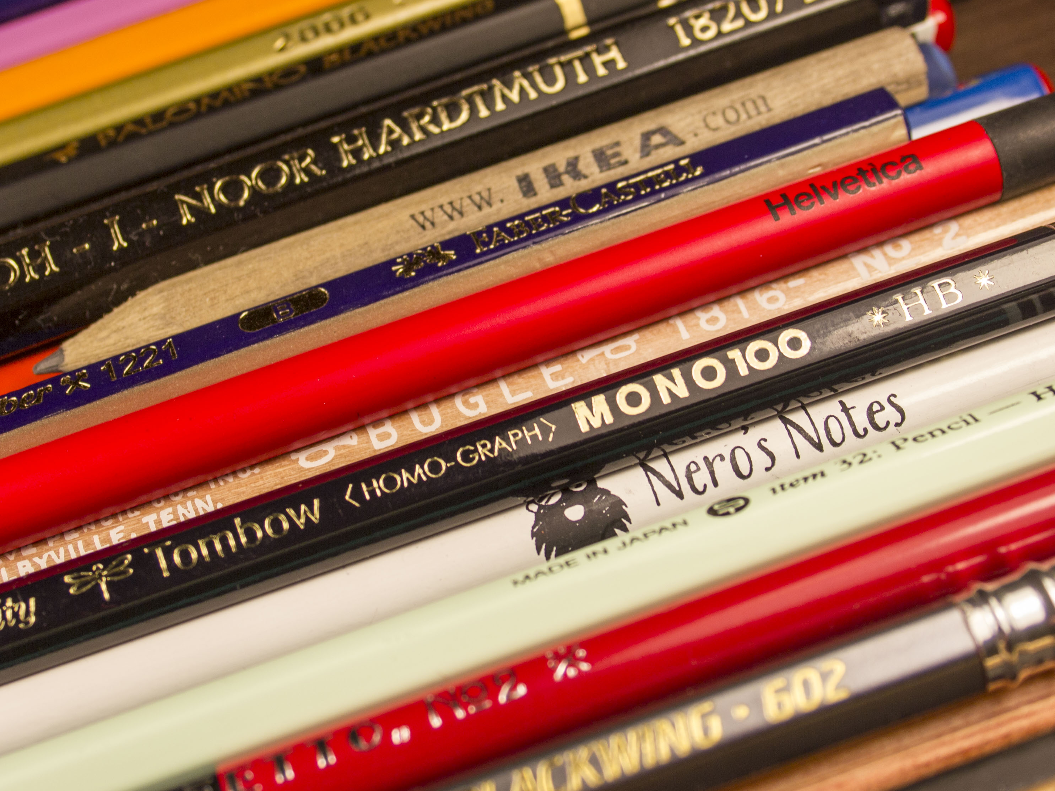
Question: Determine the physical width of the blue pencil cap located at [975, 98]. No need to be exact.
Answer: about 7 millimetres

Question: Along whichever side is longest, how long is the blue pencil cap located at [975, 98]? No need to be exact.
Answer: about 12 millimetres

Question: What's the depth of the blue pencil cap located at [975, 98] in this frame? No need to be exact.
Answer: about 169 millimetres

